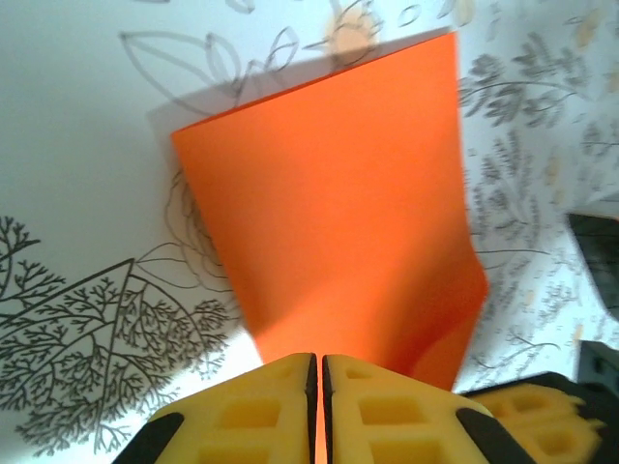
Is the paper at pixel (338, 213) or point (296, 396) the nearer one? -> Point (296, 396)
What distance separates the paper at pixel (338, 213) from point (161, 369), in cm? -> ~6.3cm
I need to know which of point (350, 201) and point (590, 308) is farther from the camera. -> Point (590, 308)
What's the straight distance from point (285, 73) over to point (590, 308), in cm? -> ~27.6cm
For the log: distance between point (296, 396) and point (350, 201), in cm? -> ~6.2cm
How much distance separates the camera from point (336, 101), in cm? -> ~10.3cm
